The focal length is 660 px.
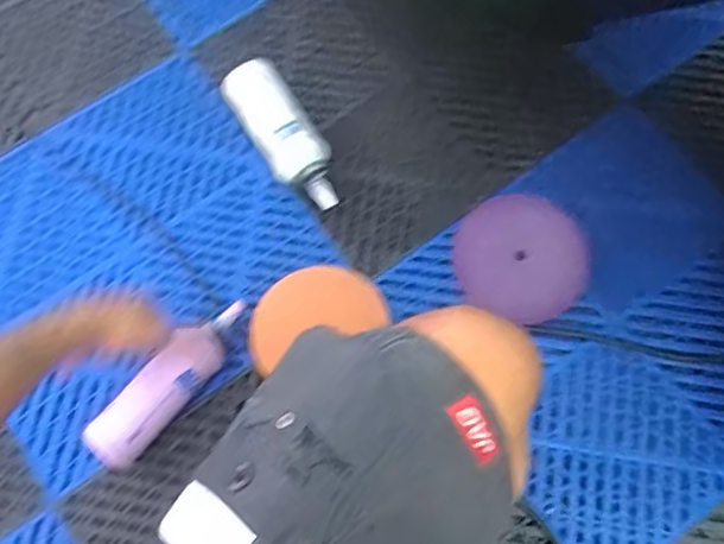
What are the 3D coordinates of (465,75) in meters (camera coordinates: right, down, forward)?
(0.131, -0.248, 0.834)

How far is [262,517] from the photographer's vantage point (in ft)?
1.262

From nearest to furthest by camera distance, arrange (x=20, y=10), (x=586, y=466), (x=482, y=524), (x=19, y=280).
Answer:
(x=482, y=524)
(x=586, y=466)
(x=19, y=280)
(x=20, y=10)

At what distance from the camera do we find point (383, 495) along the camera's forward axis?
39.4cm

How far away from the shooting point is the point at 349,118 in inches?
33.50

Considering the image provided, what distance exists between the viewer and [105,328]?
1.790ft

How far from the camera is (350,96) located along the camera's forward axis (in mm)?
859

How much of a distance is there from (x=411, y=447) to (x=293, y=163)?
0.461m

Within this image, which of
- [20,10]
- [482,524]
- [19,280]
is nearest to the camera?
[482,524]

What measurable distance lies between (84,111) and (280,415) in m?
0.635

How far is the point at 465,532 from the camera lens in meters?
0.428

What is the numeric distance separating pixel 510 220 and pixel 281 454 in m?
0.462

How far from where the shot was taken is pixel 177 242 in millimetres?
808

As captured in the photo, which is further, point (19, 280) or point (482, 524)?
point (19, 280)

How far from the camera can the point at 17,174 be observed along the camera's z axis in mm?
856

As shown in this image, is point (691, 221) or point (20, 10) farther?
point (20, 10)

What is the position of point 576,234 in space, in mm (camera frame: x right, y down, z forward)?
(248, -43, 764)

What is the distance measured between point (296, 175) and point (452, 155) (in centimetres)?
19.7

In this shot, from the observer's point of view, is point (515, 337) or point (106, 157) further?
point (106, 157)

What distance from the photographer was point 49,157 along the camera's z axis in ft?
2.828

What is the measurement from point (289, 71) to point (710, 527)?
730mm

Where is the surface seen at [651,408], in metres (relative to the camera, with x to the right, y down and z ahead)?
(0.316, 0.149, 0.722)

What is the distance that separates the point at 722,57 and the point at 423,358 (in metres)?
0.664
